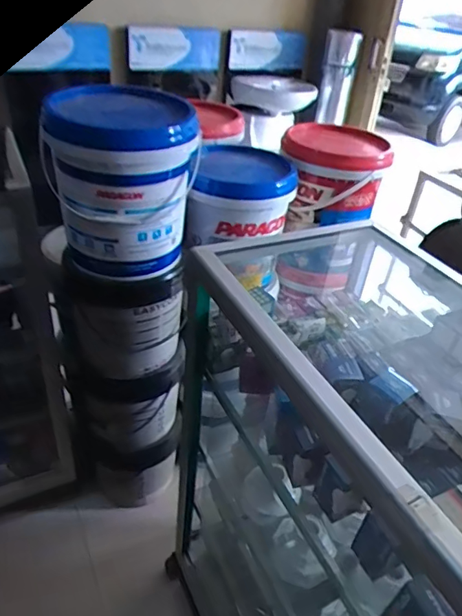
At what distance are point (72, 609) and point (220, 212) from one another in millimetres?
1119

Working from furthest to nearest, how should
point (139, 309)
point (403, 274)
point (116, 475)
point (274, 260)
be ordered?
point (403, 274) → point (116, 475) → point (274, 260) → point (139, 309)

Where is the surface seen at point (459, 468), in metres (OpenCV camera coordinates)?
(0.314, 0.221, 0.658)

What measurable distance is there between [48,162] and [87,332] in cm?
41.0

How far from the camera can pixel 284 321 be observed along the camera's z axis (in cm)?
92.3

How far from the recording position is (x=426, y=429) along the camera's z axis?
64.0cm

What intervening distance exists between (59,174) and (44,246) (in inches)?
17.34

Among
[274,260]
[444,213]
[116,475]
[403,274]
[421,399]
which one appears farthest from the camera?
[403,274]

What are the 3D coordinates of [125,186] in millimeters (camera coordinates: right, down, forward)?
(-206, -236, 929)

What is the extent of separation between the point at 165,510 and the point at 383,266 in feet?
4.619

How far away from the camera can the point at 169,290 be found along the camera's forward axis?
3.796ft

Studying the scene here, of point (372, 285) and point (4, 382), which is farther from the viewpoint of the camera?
point (372, 285)

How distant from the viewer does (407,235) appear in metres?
1.984

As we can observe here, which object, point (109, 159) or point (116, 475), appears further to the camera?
point (116, 475)

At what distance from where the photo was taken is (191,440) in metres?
1.111

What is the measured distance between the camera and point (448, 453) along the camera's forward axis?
652mm

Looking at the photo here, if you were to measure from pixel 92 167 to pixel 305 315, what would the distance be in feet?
1.620

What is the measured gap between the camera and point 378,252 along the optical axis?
2194 mm

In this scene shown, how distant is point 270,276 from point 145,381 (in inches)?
17.44

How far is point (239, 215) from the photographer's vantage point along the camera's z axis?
1218 millimetres

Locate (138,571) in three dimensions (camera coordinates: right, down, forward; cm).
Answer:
(-26.7, 75.7, 137.4)

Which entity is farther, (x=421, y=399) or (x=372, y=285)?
(x=372, y=285)

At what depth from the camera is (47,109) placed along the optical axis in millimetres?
1035
